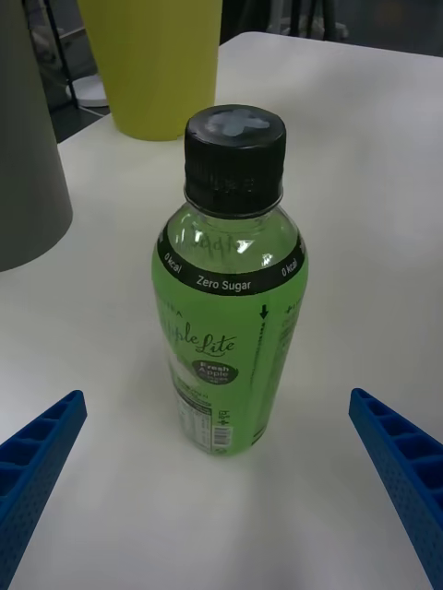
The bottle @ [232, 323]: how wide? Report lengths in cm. 5.9 cm
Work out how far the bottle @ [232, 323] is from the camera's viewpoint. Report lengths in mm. 128 mm
